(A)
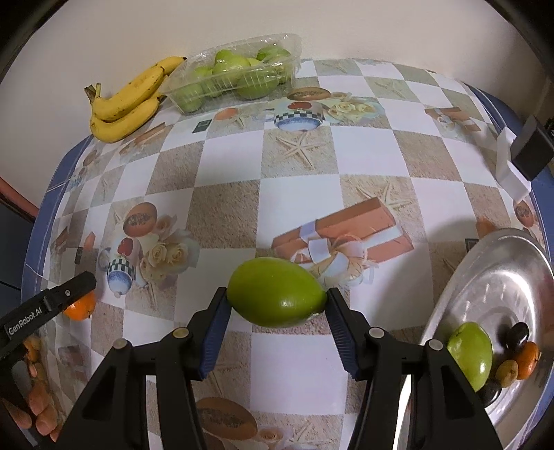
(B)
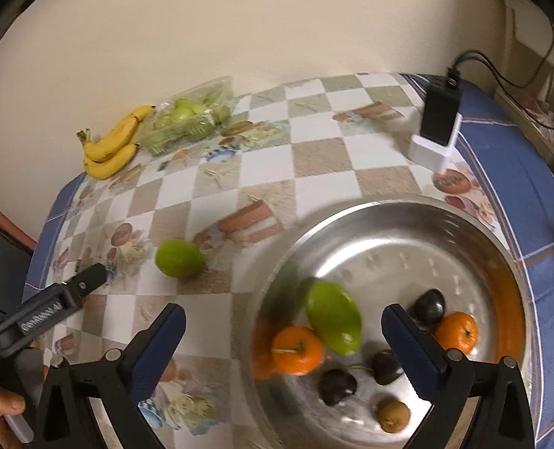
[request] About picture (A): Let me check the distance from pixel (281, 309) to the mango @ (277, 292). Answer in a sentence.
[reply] The direct distance between pixel (281, 309) and the mango @ (277, 292) works out to 0.8 centimetres.
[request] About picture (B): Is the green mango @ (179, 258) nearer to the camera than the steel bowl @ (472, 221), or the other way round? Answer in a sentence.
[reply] Depth-wise, of the steel bowl @ (472, 221) and the green mango @ (179, 258), the nearer is the steel bowl.
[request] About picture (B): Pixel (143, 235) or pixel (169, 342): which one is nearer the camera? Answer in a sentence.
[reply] Between pixel (143, 235) and pixel (169, 342), the one closer to the camera is pixel (169, 342).
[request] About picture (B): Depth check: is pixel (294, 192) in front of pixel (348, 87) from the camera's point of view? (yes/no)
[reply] Yes
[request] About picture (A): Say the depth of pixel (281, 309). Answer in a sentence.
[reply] The z-distance from the camera to pixel (281, 309) is 9.5 centimetres.
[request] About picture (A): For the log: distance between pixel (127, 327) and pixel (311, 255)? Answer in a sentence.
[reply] Pixel (311, 255) lies at a distance from pixel (127, 327) of about 17.9 centimetres.
